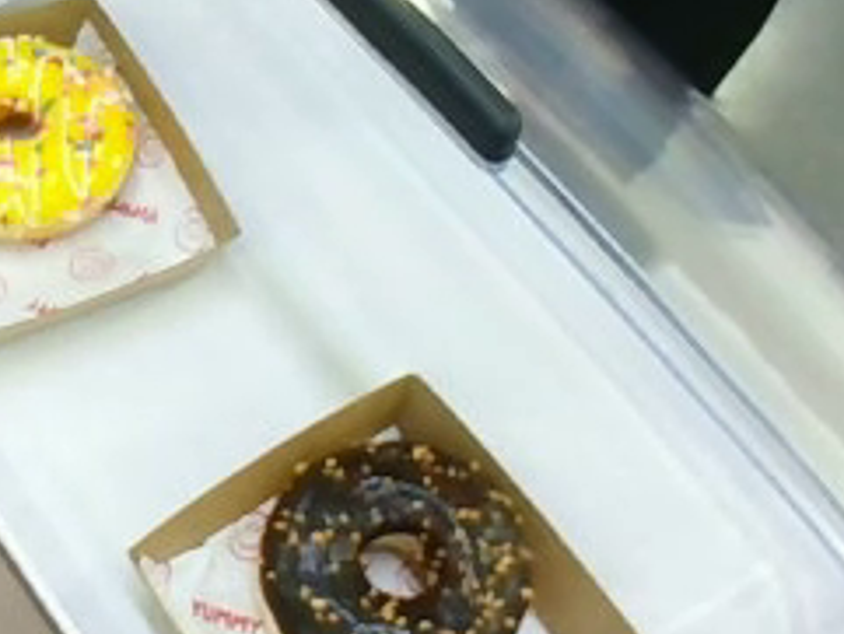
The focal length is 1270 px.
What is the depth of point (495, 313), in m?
0.514
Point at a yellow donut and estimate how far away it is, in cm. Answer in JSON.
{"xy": [22, 134], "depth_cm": 49.7}
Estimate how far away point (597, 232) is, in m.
0.307
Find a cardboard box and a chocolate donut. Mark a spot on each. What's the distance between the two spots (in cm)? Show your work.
Cardboard box: pixel (61, 19), depth ~ 53.3 cm
Chocolate donut: pixel (404, 499), depth ~ 42.6 cm
Gap in the image plane ~ 23.4 cm
Depth gap = 53.3 - 42.6 = 10.7 cm
Total distance = sqrt(gap in the image plane**2 + depth gap**2) = sqrt(23.4**2 + 10.7**2) = 25.7 cm
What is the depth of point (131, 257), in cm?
49.5
